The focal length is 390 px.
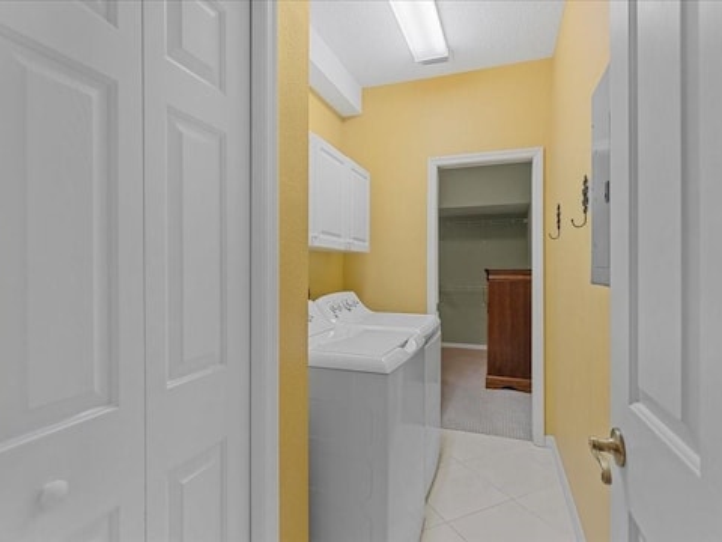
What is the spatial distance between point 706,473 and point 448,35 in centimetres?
275

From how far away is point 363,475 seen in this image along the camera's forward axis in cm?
150

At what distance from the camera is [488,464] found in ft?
8.24

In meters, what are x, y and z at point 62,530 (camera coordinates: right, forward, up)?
(-0.49, 0.66, -0.43)

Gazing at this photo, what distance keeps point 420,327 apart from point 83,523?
187cm

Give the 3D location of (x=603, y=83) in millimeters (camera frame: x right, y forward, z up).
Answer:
(813, 1279, 625)

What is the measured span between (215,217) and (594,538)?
1766 mm

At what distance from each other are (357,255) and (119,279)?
263 centimetres

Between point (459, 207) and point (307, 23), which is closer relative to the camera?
point (307, 23)

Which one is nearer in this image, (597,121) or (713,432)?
(713,432)

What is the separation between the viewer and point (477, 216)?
20.1ft

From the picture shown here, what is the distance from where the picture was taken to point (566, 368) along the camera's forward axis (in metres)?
2.09

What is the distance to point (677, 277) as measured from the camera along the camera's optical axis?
51 cm

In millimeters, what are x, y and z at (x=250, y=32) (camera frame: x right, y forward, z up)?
(-318, 1138, 689)

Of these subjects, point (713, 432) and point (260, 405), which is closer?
point (713, 432)

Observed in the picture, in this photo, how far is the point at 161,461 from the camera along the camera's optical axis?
856 mm

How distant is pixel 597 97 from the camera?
1.35 meters

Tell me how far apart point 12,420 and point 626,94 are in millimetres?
1132

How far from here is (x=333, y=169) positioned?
2.61 meters

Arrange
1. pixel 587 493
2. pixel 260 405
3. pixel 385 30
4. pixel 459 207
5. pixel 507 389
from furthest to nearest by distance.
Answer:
pixel 459 207
pixel 507 389
pixel 385 30
pixel 587 493
pixel 260 405

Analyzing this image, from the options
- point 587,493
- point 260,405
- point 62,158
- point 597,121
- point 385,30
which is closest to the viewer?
point 62,158

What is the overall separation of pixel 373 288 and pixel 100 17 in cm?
268

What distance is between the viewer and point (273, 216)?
115cm
